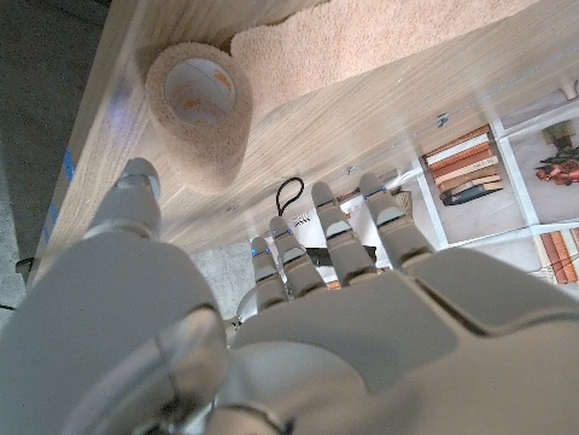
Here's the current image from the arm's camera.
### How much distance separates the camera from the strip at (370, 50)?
Seen from the camera, the strip at (370, 50) lies at a depth of 7.7 in.

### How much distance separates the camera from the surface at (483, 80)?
Seen from the camera, the surface at (483, 80) lies at a depth of 13.9 in.

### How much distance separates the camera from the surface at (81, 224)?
Seen from the camera, the surface at (81, 224) lies at a depth of 11.4 in.

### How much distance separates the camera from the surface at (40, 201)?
Seen from the camera, the surface at (40, 201) lies at a depth of 25.1 in.

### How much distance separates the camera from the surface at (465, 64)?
Seen from the camera, the surface at (465, 64) lies at a depth of 11.2 in.

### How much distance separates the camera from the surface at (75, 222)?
Seen from the camera, the surface at (75, 222) lies at a depth of 11.0 in.

